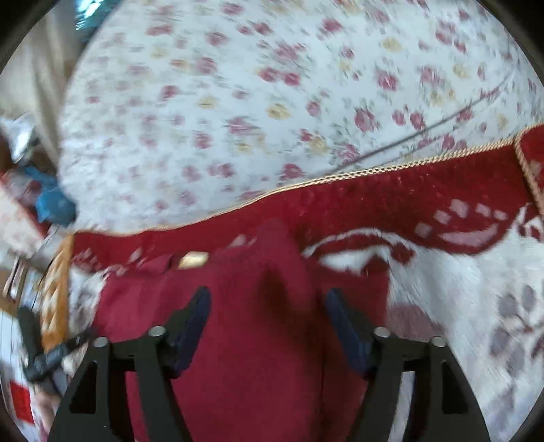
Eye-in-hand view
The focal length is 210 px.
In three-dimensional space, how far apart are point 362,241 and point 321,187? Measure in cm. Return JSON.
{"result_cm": 10}
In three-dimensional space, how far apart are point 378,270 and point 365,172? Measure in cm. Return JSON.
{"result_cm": 14}
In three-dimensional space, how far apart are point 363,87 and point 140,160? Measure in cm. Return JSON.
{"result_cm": 40}
